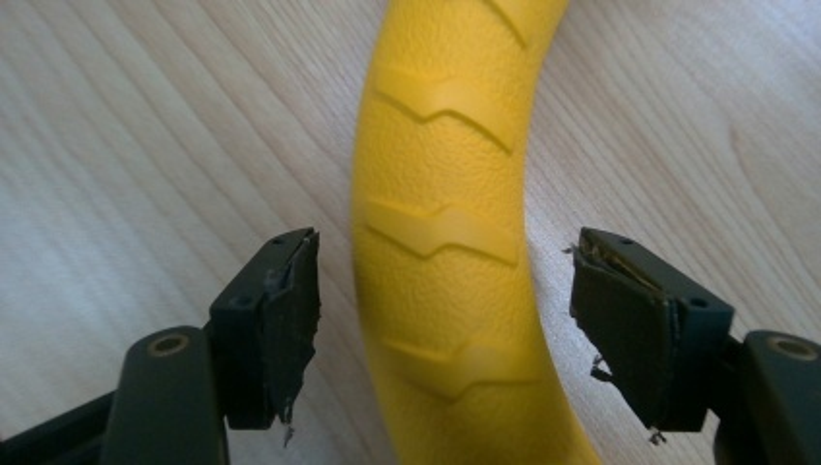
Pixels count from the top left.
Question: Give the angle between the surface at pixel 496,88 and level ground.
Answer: approximately 22 degrees

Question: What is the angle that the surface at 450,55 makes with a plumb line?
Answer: approximately 83 degrees

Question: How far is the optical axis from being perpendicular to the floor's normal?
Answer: approximately 86 degrees

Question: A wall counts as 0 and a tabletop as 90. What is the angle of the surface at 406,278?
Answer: approximately 62 degrees

